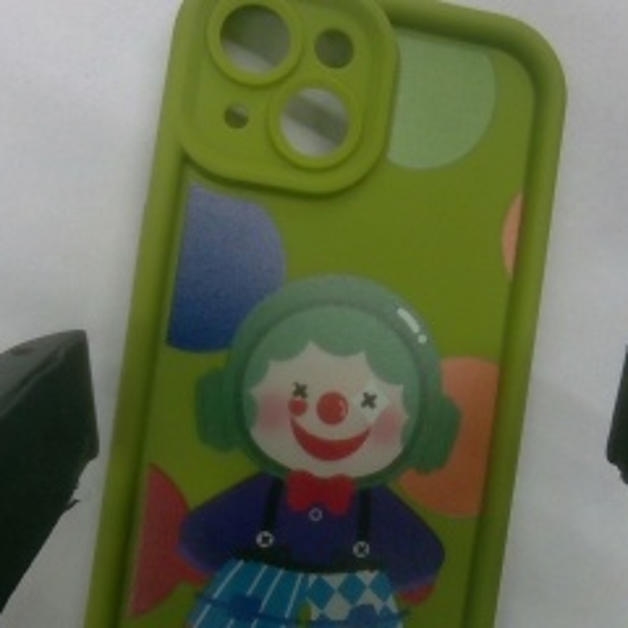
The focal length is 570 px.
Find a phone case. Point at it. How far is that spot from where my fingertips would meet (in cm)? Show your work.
Where the fingertips would meet: at (342, 347), depth ~ 11.2 cm
Phone case: at (341, 262), depth ~ 10.6 cm
Ahead = object depth - fingertip depth = 10.6 - 11.2 = -0.6 cm
Right of the fingertips ~ -0.1 cm
Down from the fingertips ~ -1.6 cm
Distance = sqrt(ahead**2 + right**2 + down**2) = sqrt((-0.6)**2 + (-0.1)**2 + (-1.6)**2) = 1.7 cm
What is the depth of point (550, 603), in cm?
12.3
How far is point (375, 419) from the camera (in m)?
0.107
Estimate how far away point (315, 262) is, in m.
0.106
